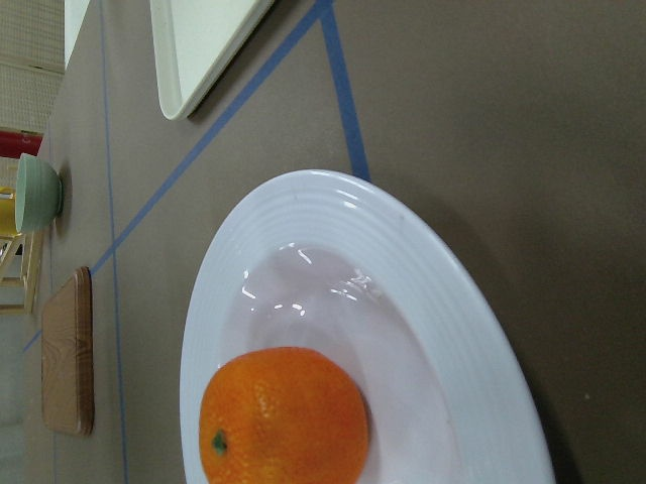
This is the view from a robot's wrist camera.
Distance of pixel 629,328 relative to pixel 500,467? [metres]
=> ~0.052 metres.
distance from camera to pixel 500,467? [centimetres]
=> ~12.6 centimetres.
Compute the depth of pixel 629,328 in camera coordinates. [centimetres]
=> ~12.8 centimetres.
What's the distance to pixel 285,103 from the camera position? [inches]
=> ~10.5 inches.
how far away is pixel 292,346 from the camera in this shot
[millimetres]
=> ~225 millimetres.
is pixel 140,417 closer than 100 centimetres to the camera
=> Yes.
